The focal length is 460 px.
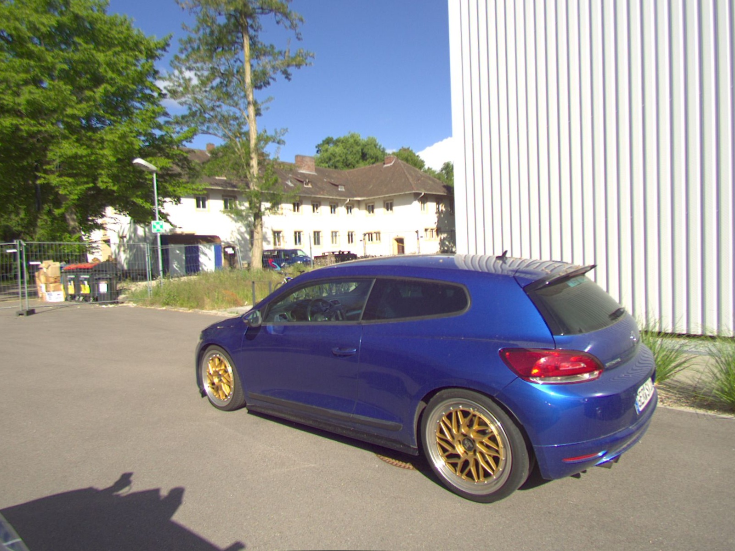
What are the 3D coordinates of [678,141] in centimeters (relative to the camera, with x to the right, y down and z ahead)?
(384, -161, 594)

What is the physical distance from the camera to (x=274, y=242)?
45.6 m

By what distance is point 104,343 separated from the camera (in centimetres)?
726

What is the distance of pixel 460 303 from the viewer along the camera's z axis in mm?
2738

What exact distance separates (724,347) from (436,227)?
49952 mm

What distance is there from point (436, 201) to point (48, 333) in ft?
158

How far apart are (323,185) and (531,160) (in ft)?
154

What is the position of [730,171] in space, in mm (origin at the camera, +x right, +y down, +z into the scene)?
(4207, -1174, 5609)

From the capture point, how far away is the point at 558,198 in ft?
22.5

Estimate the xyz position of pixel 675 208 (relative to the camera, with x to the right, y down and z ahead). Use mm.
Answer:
(3845, -825, 6013)

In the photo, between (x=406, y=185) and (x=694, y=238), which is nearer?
(x=694, y=238)

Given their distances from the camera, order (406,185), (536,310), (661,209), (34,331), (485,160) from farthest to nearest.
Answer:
1. (406,185)
2. (34,331)
3. (485,160)
4. (661,209)
5. (536,310)

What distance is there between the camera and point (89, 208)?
19.8 meters

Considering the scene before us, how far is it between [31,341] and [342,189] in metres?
48.2

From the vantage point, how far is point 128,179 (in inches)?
699

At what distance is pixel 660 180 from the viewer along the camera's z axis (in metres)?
6.05

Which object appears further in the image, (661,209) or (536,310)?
(661,209)

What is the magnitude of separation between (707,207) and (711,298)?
106 centimetres

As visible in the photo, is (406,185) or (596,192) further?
(406,185)

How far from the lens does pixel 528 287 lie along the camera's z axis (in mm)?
2675

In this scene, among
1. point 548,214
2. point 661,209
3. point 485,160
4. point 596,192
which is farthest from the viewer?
point 485,160

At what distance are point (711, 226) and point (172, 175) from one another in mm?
22400

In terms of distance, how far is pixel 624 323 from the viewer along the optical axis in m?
2.62
